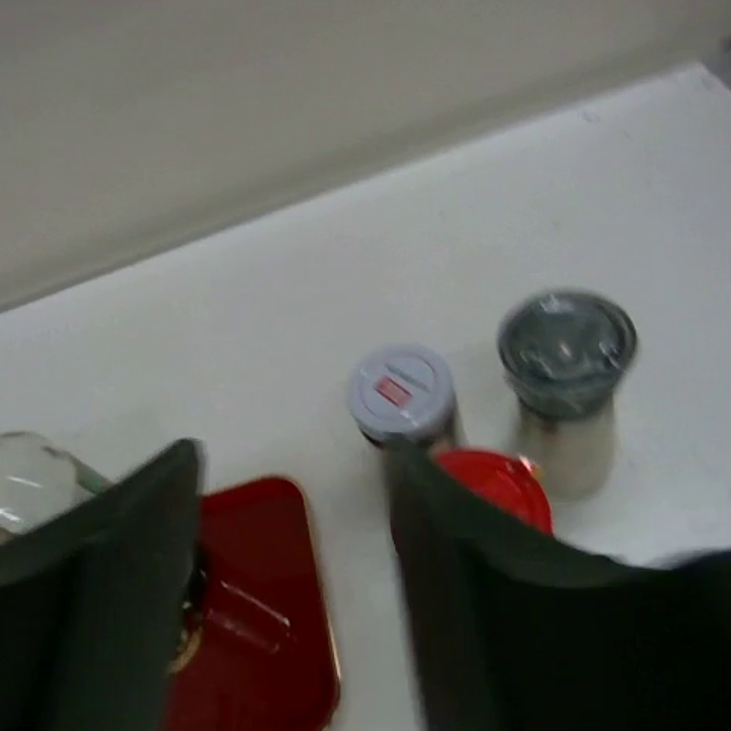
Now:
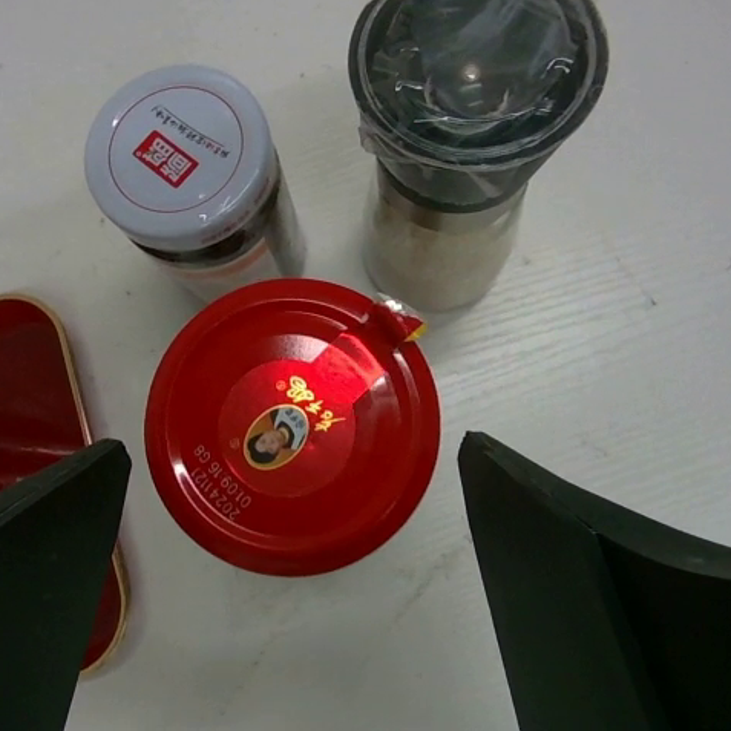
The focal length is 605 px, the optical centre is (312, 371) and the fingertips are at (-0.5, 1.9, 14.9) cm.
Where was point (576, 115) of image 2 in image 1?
[624, 370]
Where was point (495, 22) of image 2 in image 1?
[573, 325]
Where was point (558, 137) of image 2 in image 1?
[616, 381]
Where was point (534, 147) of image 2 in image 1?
[603, 388]
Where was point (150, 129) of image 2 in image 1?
[384, 376]
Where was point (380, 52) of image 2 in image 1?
[514, 340]
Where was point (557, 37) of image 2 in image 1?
[607, 330]
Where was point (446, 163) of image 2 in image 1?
[553, 395]
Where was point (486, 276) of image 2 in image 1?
[598, 469]
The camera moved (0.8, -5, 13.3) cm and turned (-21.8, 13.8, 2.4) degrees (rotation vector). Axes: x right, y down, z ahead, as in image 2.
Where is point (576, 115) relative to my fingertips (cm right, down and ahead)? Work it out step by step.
In image 1: (624, 370)
Lens distortion: small
With the camera's turn undone = (624, 370) rotated by (21.8, -13.8, -2.4) degrees = (467, 128)
Disparity in x = 467 - 576 = -109 px
Pixels from centre = 467 - 312 = 155 px
Depth = (focal length * move right - pixels from centre * move ahead) / disparity = (605 * 0.8 - 155 * 13.3) / (-109) = (484 - 2061.5) / (-109) = -1577.5 / (-109) = 14.5 cm
Right of the camera = (x - centre x) * depth / focal length = (576 - 312) * 14.5 / 605 = 6.3 cm
Down from the camera = (y - centre y) * depth / focal length = (115 - 371) * 14.5 / 605 = -6.1 cm
Offset = (right, down, depth) - fingertips = (6.3, -6.1, 14.5) - (-0.5, 1.9, 14.9) = (6.8, -8.0, -0.4) cm
If I closed now, would that point be between the fingertips? no
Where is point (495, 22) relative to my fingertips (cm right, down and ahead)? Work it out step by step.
In image 1: (573, 325)
Lens distortion: small
With the camera's turn undone = (573, 325) rotated by (21.8, -13.8, -2.4) degrees = (423, 77)
Disparity in x = 423 - 495 = -72 px
Pixels from centre = 423 - 312 = 111 px
Depth = (focal length * move right - pixels from centre * move ahead) / disparity = (605 * 0.8 - 111 * 13.3) / (-72) = (484 - 1476.3) / (-72) = -992.3 / (-72) = 13.8 cm
Right of the camera: about 4.3 cm
Down from the camera: about -8.1 cm
Offset = (right, down, depth) - fingertips = (4.3, -8.1, 13.8) - (-0.5, 1.9, 14.9) = (4.8, -10.0, -1.1) cm
If I closed now, would that point be between the fingertips? no
